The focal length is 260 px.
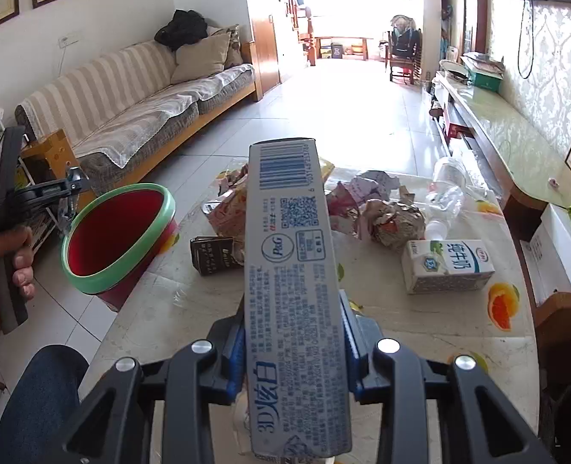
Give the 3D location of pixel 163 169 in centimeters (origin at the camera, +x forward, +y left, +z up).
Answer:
(148.1, 76.1, 38.8)

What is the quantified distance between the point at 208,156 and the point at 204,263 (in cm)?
135.6

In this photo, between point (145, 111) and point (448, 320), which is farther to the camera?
point (145, 111)

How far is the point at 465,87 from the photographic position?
1082mm

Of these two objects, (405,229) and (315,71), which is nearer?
(405,229)

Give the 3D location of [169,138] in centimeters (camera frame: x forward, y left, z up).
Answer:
(127.0, 63.8, 50.9)

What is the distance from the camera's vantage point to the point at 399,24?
217.4 centimetres

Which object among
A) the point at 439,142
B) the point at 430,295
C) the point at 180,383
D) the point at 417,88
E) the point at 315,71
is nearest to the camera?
the point at 180,383

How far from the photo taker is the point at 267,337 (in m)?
0.09

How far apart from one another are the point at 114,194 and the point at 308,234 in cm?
51.2

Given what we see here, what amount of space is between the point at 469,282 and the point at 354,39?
4935mm

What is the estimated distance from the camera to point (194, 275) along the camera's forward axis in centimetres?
32.9

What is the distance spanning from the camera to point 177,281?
32.3 centimetres

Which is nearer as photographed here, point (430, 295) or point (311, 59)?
point (430, 295)

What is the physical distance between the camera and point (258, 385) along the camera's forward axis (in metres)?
0.08

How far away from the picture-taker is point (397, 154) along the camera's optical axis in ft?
4.37

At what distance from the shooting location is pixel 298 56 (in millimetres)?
3012

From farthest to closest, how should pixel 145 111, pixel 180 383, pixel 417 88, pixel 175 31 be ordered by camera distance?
pixel 417 88
pixel 175 31
pixel 145 111
pixel 180 383

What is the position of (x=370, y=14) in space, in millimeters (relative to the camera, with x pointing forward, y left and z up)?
(3048, -1370, 3602)

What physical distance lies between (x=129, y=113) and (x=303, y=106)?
53.17 inches

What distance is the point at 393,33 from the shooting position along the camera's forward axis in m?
2.18

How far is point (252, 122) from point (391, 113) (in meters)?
1.08

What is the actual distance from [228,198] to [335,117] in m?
1.72
